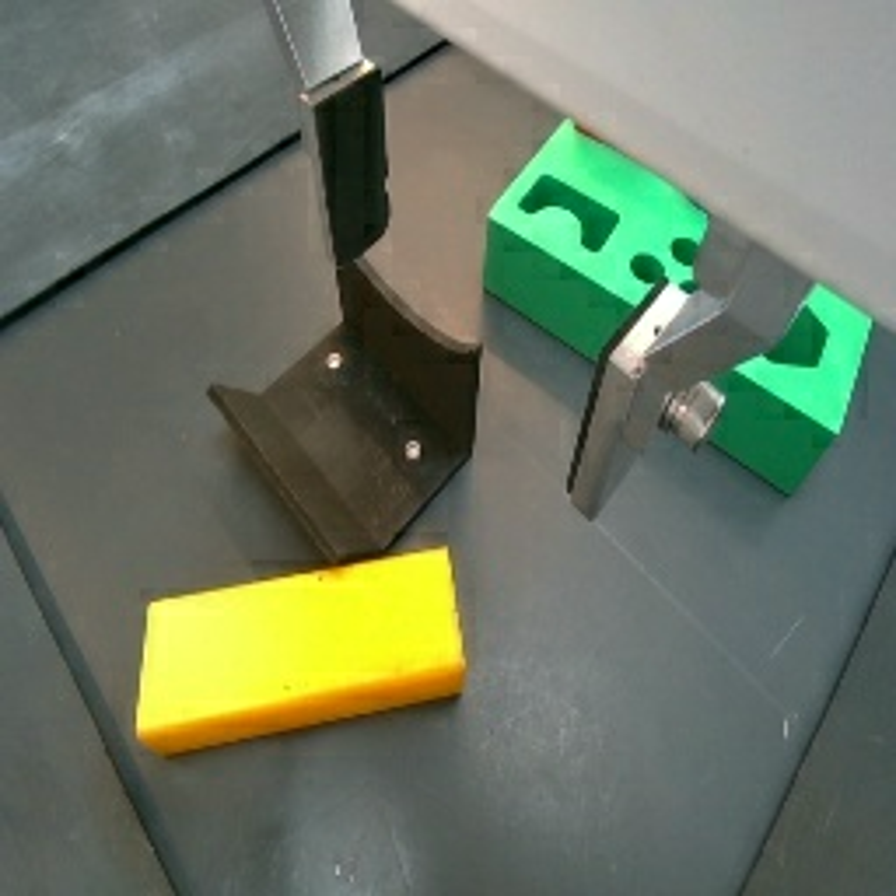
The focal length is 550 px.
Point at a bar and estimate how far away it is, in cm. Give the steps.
Pixel: (302, 652)
Edge pixels: (140, 682), (460, 623)
Apparent size = √((460 − 140)² + (682 − 623)²) = 325 px
Physical size ≈ 15.0 cm
Depth = focal length × physical size / apparent size = 550 × 15.0 / 325 = 25.4 cm
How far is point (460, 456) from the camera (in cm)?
33.6
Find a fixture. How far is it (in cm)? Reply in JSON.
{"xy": [351, 421], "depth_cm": 34.6}
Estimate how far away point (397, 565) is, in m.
0.278
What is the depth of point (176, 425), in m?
0.353
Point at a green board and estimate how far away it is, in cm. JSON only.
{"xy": [561, 183], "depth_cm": 38.8}
